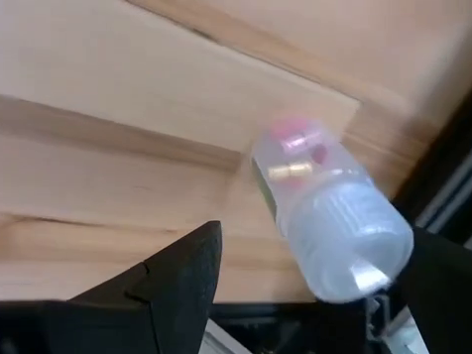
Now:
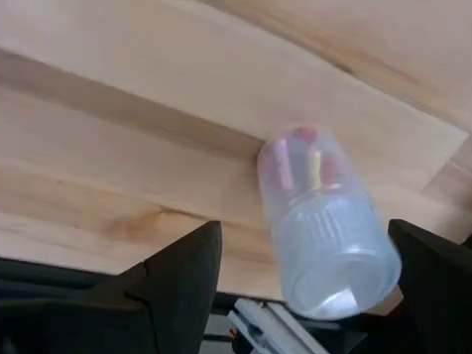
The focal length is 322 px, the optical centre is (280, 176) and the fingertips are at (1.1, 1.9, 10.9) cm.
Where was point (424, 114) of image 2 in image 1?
[307, 82]
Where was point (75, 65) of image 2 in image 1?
out of view
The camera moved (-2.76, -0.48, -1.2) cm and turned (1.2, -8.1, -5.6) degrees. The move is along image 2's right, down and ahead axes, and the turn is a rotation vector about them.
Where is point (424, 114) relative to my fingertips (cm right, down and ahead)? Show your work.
Same point in image 1: (307, 82)
Lens distortion: small
Without the rotation = (307, 82) rotated by (-1.2, 8.1, 5.6) degrees = (362, 92)
Disparity in x = 362 − 424 = -62 px
Pixels from centre = 362 − 280 = 82 px
Depth = (focal length × move right − pixels from centre × move ahead) / disparity = (322 × (-2.76) − 82 × (-1.2)) / (-62) = (-888.72 − (-98.4)) / (-62) = -790.32 / (-62) = 12.7 cm
Right of the camera = (x − centre x) × depth / focal length = (424 − 280) × 12.7 / 322 = 5.7 cm
Down from the camera = (y − centre y) × depth / focal length = (114 − 176) × 12.7 / 322 = -2.4 cm
Offset = (right, down, depth) − fingertips = (5.7, -2.4, 12.7) − (1.1, 1.9, 10.9) = (4.6, -4.3, 1.8) cm
Between the fingers? no
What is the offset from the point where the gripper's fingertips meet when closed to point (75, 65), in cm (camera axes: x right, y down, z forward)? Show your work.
Same point in image 1: out of view, so can't triangulate
Estimated depth ≈ 9.7 cm
Right of the camera = (x − centre x) × depth / focal length = (75 − 280) × 9.7 / 322 = -6.2 cm
Down from the camera = (y − centre y) × depth / focal length = (65 − 176) × 9.7 / 322 = -3.3 cm
Offset = (right, down, depth) − fingertips = (-6.2, -3.3, 9.7) − (1.1, 1.9, 10.9) = (-7.3, -5.2, -1.2) cm
Between the fingers? no
